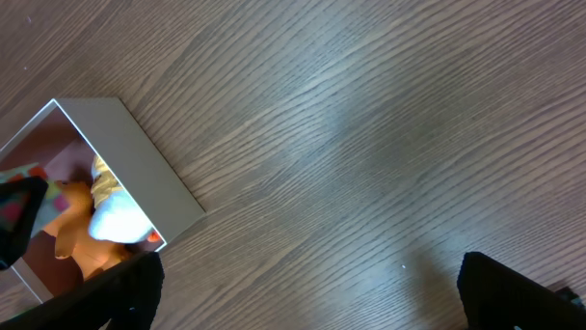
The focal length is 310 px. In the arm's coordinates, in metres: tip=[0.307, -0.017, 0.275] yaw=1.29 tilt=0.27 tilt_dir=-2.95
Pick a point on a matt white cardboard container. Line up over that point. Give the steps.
Matt white cardboard container: at (80, 127)
Spot straight below the gripper: (337, 139)
Gap right in the picture ≈ -0.264 m
Gap up in the picture ≈ 0.018 m
Picture right, in the arm's axes = (cos(yaw), sin(yaw)) = (cos(1.29), sin(1.29)) = (0.277, 0.961)
Picture up, in the arm's axes = (-sin(yaw), cos(yaw)) = (-0.961, 0.277)
Move = gap right × picture right + gap up × picture up = -0.264 × (0.277, 0.961) + 0.018 × (-0.961, 0.277) = (-0.090, -0.249) m
New position = tip + move = (0.307, -0.017) + (-0.090, -0.249) = (0.217, -0.266) m
Distance to move = √((-0.090)² + (-0.249)²) = 0.265 m
Lined up before moving (within 0.02 m)? 0.265 ≥ 0.02, so no
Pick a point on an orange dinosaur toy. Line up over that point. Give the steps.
Orange dinosaur toy: at (97, 256)
Spot straight below the gripper: (337, 139)
Gap right in the picture ≈ -0.294 m
Gap up in the picture ≈ -0.146 m
Picture right, in the arm's axes = (cos(yaw), sin(yaw)) = (cos(1.29), sin(1.29)) = (0.277, 0.961)
Picture up, in the arm's axes = (-sin(yaw), cos(yaw)) = (-0.961, 0.277)
Move = gap right × picture right + gap up × picture up = -0.294 × (0.277, 0.961) + (-0.146) × (-0.961, 0.277) = (0.059, -0.323) m
New position = tip + move = (0.307, -0.017) + (0.059, -0.323) = (0.366, -0.340) m
Distance to move = √(0.059² + (-0.323)²) = 0.328 m
Lined up before moving (within 0.02 m)? 0.328 ≥ 0.02, so no
